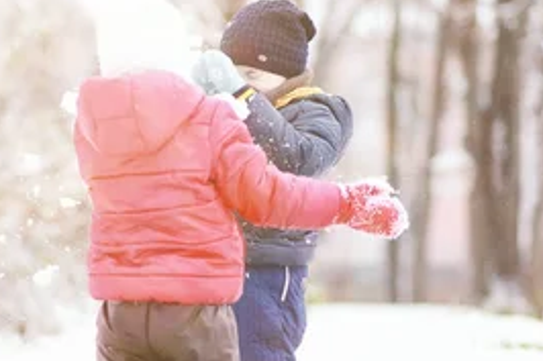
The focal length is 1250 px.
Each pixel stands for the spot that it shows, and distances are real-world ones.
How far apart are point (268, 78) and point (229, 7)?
10.2 metres

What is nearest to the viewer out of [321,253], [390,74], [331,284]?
[390,74]

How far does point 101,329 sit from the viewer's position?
3.77 m

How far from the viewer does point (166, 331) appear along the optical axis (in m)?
3.63

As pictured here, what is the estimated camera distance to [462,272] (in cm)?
3584

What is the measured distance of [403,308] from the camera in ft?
38.4

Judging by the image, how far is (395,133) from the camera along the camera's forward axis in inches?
798

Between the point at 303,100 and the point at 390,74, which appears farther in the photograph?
the point at 390,74

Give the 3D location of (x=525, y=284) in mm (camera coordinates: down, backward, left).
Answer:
(1048, -12633, -2553)

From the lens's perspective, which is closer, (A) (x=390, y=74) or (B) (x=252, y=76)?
(B) (x=252, y=76)

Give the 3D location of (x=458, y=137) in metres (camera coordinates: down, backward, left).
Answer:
(-1.23, -36.26, -5.38)

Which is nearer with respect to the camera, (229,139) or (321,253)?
(229,139)

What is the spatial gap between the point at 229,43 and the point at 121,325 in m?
1.08

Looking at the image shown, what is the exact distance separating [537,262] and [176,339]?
405 inches

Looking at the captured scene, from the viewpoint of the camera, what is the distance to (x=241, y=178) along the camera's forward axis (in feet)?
12.0

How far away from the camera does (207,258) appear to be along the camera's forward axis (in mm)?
3662

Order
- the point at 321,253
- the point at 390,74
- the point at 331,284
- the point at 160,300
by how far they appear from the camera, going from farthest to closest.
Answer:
the point at 321,253
the point at 331,284
the point at 390,74
the point at 160,300

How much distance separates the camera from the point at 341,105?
166 inches

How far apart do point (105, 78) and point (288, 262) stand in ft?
2.80

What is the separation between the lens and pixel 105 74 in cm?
376

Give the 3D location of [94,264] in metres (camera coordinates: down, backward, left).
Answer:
(0.25, -3.75, 0.53)

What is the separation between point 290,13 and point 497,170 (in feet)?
29.2

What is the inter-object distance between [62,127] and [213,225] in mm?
6866
